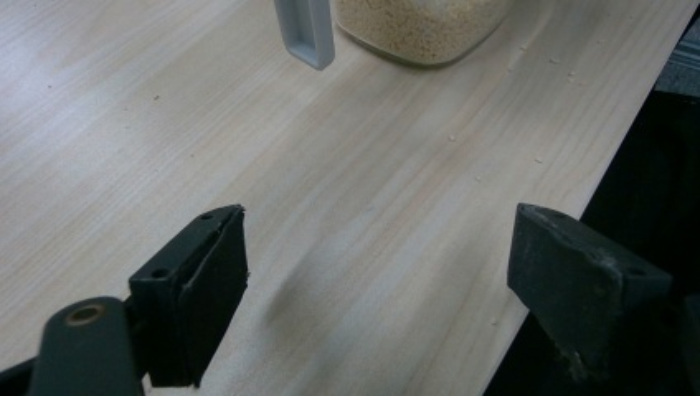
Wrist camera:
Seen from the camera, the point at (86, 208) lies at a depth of fourteen centimetres.
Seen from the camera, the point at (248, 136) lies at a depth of fifteen centimetres.
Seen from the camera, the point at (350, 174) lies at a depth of fourteen centimetres.
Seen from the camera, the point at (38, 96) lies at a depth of eighteen centimetres.
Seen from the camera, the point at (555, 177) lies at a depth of thirteen centimetres.
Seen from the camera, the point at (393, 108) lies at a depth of fifteen centimetres.
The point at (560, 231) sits eight centimetres from the camera.
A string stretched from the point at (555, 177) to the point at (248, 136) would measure twelve centimetres.
